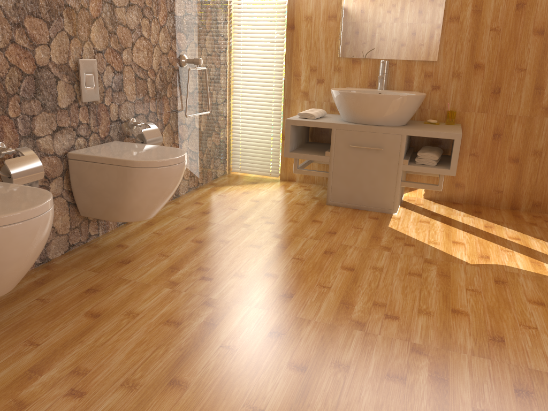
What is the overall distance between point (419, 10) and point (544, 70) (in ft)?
2.96

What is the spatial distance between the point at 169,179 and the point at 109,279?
0.53 metres

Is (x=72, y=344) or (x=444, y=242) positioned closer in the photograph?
(x=72, y=344)

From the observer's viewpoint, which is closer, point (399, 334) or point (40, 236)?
point (40, 236)

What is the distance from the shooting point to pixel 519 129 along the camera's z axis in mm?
3219

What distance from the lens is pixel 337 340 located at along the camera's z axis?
1739 millimetres

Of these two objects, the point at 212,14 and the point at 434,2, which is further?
the point at 212,14

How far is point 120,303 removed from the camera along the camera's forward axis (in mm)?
1932

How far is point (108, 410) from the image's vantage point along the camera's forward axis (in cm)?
136

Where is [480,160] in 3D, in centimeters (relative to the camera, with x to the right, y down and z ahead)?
(146, -32, 336)

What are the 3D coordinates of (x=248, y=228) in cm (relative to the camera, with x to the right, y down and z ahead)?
(-15, 14, 281)

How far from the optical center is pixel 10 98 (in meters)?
1.93

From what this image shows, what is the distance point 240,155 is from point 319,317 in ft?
7.65

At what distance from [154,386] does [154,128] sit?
1.62m

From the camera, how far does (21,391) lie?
1.42 metres

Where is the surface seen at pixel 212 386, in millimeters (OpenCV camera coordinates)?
(-192, 562, 1478)

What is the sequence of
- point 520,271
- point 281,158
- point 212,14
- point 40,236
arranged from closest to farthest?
point 40,236 < point 520,271 < point 212,14 < point 281,158

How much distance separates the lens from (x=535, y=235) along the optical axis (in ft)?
9.48

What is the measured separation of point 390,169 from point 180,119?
1.43 metres

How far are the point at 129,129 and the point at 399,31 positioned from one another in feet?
6.44

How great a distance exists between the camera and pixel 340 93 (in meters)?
3.10

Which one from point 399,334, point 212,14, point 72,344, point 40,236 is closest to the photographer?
point 40,236

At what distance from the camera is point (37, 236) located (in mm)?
1512
